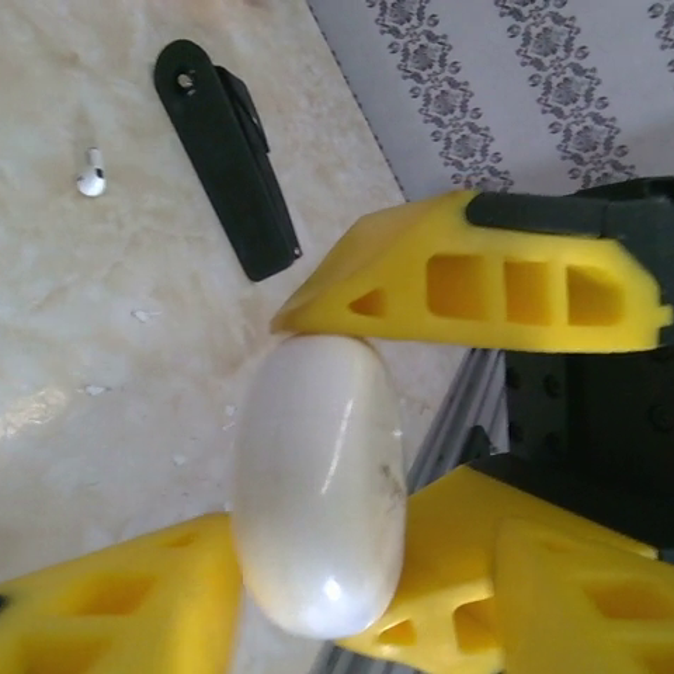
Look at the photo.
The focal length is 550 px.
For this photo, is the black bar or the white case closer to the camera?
white case
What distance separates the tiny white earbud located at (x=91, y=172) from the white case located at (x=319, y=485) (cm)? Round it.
27
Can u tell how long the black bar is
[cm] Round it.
16
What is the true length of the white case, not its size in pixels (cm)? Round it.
4
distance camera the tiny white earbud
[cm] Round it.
28
